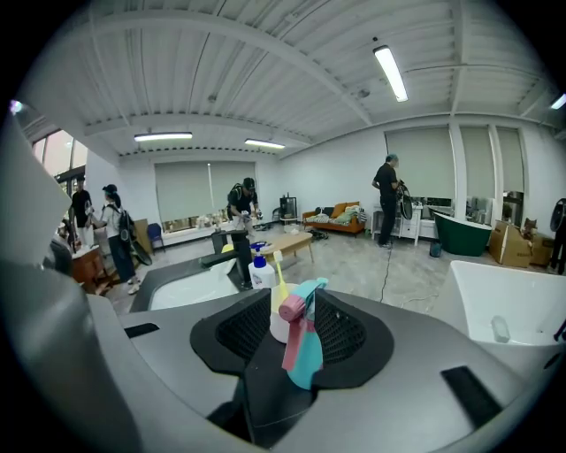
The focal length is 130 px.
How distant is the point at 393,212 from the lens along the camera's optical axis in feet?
6.144

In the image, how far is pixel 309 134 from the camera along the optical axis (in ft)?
11.453

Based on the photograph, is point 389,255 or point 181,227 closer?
point 389,255

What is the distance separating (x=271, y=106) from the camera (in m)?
2.077

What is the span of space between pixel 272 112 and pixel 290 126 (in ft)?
2.447

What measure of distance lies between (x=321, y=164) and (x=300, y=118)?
159.5 cm

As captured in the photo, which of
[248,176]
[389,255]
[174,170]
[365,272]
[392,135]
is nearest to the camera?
[365,272]

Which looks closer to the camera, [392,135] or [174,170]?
[392,135]

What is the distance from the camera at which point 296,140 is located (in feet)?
11.091

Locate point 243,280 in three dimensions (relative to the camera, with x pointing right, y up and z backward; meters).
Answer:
(-0.139, -0.176, -0.398)

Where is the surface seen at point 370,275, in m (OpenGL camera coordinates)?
(1.055, -0.643, -1.477)

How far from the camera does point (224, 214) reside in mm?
4379

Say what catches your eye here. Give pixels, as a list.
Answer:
- spray bottle [303,349]

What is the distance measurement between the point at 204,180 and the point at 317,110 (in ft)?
12.407

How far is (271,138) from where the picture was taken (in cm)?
354.1

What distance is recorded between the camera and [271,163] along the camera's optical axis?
5.077 m

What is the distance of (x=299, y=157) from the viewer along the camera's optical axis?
14.648 ft

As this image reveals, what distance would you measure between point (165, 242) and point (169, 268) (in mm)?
3951
